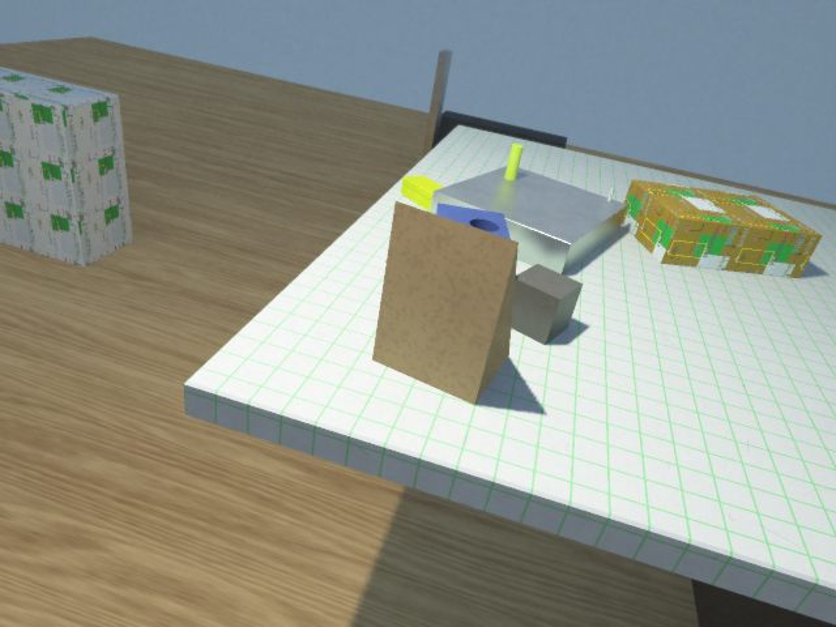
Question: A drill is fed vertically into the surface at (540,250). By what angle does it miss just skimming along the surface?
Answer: 0 deg

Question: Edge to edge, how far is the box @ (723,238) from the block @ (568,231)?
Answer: 2 centimeters

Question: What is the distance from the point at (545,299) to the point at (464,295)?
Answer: 12 centimeters

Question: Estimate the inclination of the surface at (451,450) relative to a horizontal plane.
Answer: 0 deg

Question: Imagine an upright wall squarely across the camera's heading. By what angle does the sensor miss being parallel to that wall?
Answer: 30 deg

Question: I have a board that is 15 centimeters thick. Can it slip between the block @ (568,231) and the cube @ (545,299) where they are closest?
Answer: Nope

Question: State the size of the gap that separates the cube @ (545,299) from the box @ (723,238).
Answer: 24 centimeters

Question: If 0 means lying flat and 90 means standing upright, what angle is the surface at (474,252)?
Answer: 90 deg

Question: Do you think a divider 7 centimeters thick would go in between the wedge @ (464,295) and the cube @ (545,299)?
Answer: Nope

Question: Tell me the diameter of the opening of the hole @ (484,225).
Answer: 3 centimeters

